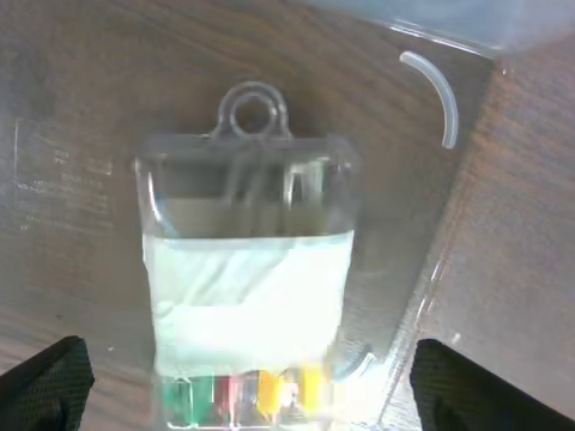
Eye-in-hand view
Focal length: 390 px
Q: How far back from the lens is the pack at (250, 275)?
A: about 0.120 meters
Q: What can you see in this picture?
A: A clear case with a loop, a white band and colourful pieces, a clear curved strip, part of a pale bluish object, two black gripper tips, a brown surface
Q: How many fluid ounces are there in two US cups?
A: 16 fluid ounces
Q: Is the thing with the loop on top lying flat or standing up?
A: It looks to be lying flat on the surface.
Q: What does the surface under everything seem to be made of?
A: Dark brown wood, or something wood-look
Q: Tell me the distance between the pack at (250, 275) and the spot at (509, 172).
A: about 0.112 meters
